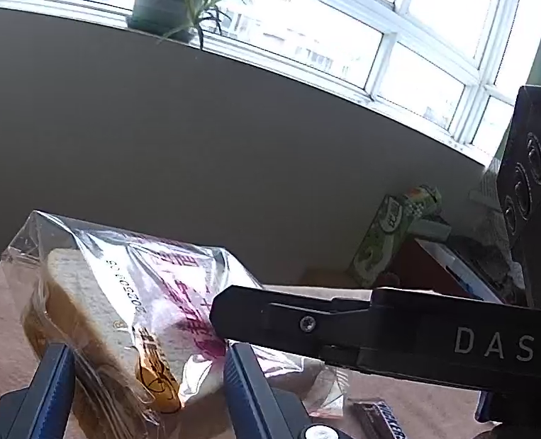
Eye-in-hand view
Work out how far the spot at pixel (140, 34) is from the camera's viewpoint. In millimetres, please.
682 mm
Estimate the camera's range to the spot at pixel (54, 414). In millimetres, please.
80 mm
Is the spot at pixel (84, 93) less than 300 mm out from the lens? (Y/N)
N
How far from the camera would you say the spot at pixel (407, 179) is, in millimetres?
1146 mm
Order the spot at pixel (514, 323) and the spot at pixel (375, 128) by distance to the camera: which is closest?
The spot at pixel (514, 323)
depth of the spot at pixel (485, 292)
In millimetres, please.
1016 mm
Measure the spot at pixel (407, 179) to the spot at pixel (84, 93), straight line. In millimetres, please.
837 mm
